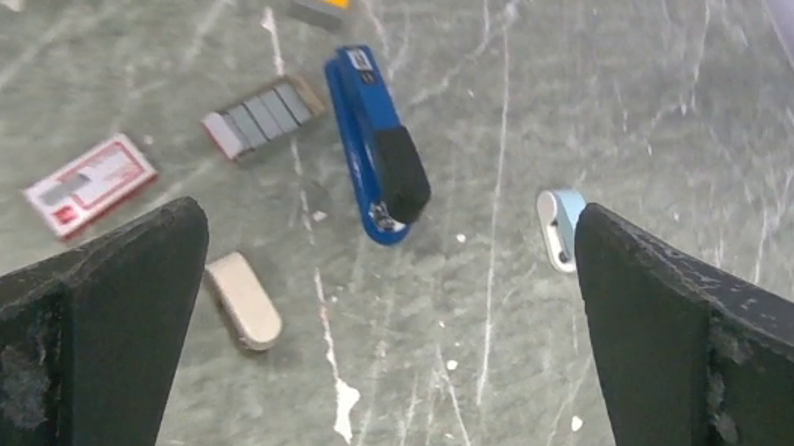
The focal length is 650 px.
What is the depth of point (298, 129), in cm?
49.0
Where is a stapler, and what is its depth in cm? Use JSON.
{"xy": [382, 161], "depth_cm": 44.3}
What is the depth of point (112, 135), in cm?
43.8
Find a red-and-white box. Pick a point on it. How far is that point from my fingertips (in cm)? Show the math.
Where the fingertips would meet: at (388, 212), depth ≈ 14.9 cm
Red-and-white box: at (109, 173), depth ≈ 41.1 cm
Forward = object depth − fingertip depth = 41.1 − 14.9 = 26.2 cm
Right of the fingertips ≈ -18.8 cm
Down from the fingertips ≈ 0.6 cm
Total distance = √(forward² + right² + down²) = √(26.2² + (-18.8)² + 0.6²) = 32.3 cm
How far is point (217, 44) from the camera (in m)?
0.493
